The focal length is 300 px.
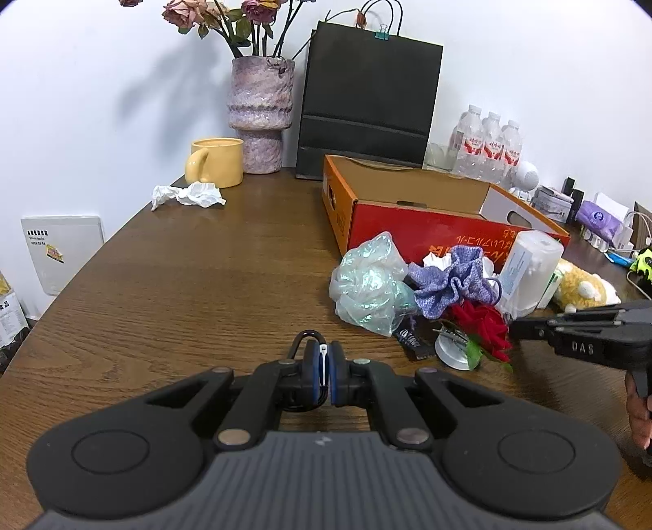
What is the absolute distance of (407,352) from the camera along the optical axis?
22.3 centimetres

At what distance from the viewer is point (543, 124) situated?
628mm

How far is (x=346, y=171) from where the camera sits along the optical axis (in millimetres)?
481

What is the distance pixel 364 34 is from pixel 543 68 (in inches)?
21.69

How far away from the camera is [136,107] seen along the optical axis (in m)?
0.567

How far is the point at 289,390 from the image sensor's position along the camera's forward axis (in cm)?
9.3

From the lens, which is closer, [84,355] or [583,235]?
[84,355]

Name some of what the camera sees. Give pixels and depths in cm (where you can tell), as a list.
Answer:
- plush toy [582, 285]: 25.1 cm
- open orange cardboard box [407, 191]: 51.1 cm
- clear cotton-swab box [529, 268]
- small black binder clip [308, 340]
- yellow mug [215, 161]: 46.5 cm
- purple cloth [452, 281]: 18.7 cm

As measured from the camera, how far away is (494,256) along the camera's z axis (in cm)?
32.8

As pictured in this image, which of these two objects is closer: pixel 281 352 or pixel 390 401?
pixel 390 401

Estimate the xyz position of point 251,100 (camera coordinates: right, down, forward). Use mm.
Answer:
(-136, -322, 491)

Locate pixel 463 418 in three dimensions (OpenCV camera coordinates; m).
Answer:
(0.034, 0.035, 0.062)

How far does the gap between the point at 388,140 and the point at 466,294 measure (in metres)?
0.463

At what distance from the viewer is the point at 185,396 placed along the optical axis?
0.257 ft

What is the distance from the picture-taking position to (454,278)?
0.613 feet

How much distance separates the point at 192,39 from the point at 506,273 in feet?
2.512

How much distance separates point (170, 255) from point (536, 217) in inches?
20.71

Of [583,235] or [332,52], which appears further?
[583,235]
